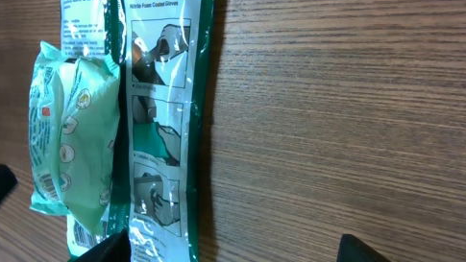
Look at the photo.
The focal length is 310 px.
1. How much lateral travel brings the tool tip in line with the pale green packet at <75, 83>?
Probably 9.9 centimeters left.
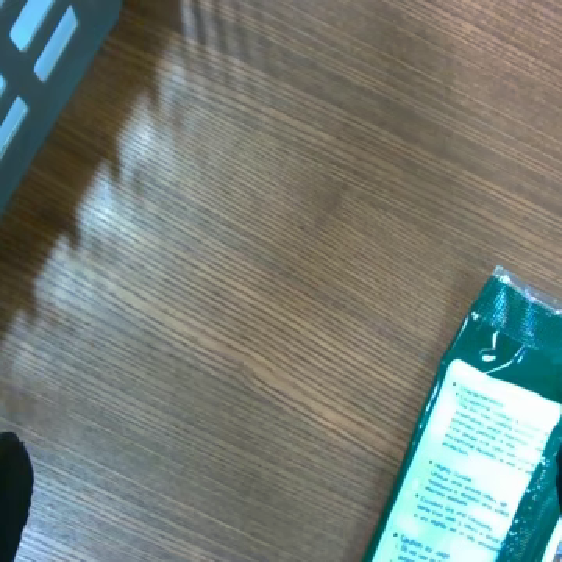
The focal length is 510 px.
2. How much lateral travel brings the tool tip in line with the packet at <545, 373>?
Probably 11.4 centimeters right.
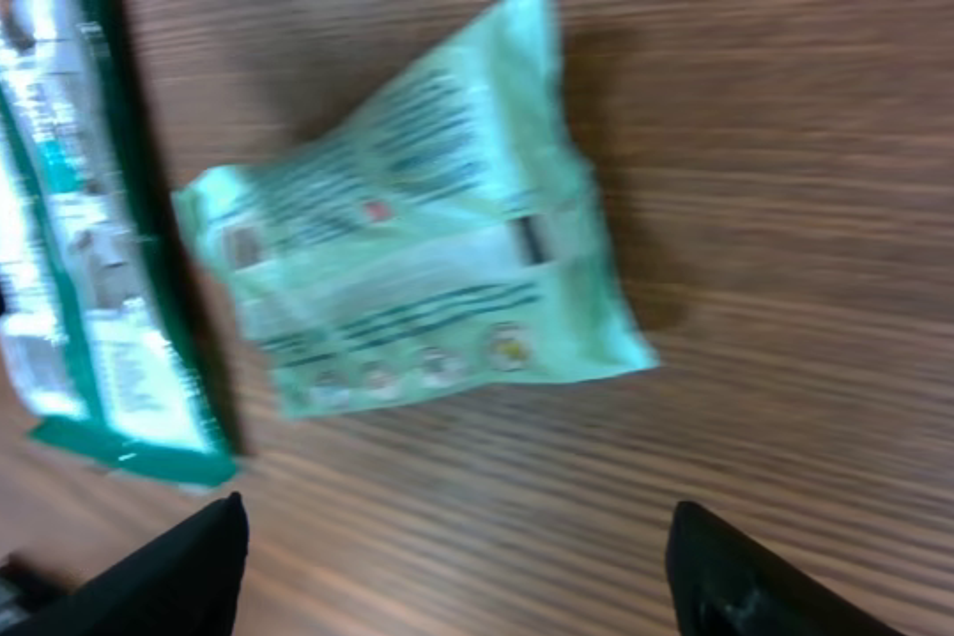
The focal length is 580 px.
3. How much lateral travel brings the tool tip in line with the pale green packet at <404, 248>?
Probably 1.2 centimeters left.
